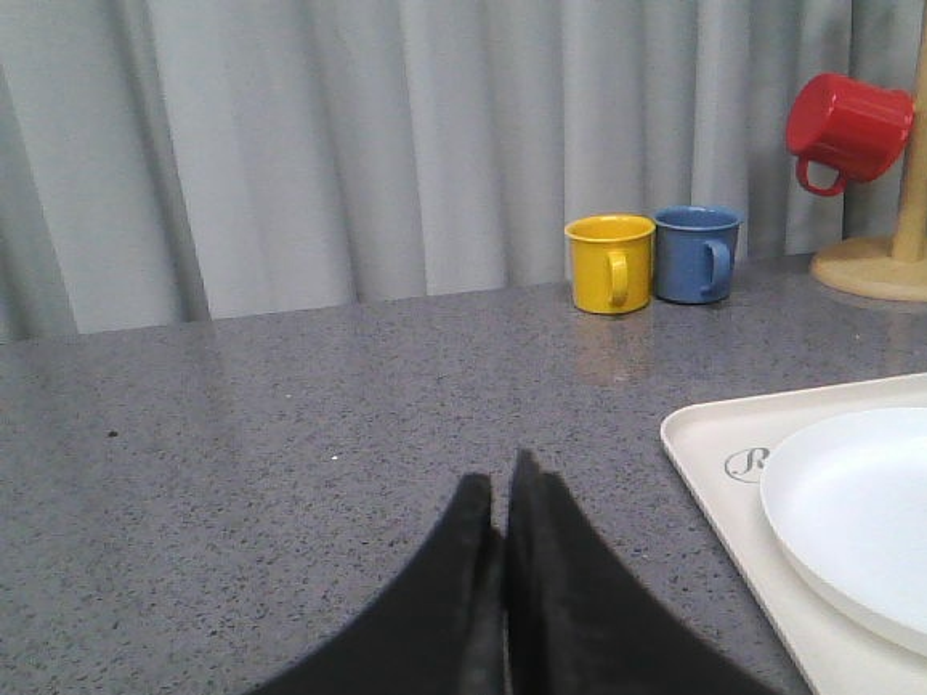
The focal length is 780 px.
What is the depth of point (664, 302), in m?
0.692
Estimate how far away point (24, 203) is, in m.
0.681
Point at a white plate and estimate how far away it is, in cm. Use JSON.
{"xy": [895, 506], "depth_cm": 39.5}
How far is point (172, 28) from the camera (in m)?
0.627
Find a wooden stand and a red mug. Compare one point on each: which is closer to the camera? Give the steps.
Wooden stand: pixel (910, 265), depth ≈ 69.3 cm
Red mug: pixel (850, 127), depth ≈ 61.4 cm
Depths: 61.4 < 69.3
Closer to the camera: red mug
